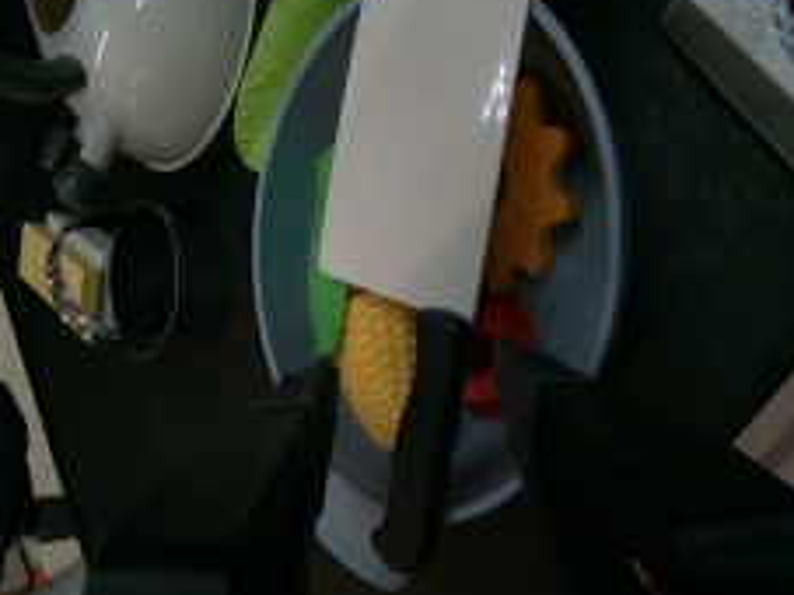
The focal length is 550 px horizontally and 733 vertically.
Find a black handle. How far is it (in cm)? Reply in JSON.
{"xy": [403, 540], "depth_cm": 14.6}
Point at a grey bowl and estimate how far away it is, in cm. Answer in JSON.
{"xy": [582, 278], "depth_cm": 16.9}
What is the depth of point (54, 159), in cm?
22.9
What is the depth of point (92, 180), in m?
0.239
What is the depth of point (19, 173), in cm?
40.6
